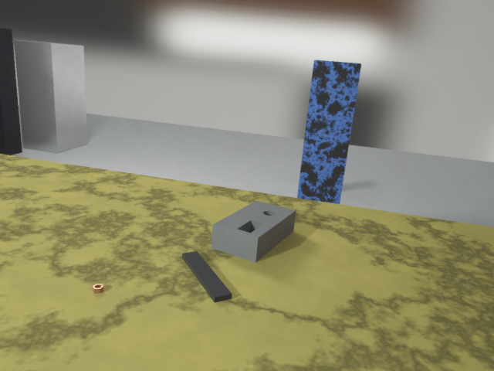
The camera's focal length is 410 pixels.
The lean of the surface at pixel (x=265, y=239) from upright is 0 degrees.
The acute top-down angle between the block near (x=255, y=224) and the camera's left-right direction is 61 degrees.
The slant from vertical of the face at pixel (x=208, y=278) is 90 degrees.
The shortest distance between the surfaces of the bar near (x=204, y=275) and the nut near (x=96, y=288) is 0.098 meters.
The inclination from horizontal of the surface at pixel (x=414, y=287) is 0 degrees.
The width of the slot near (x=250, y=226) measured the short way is 0.020 meters.
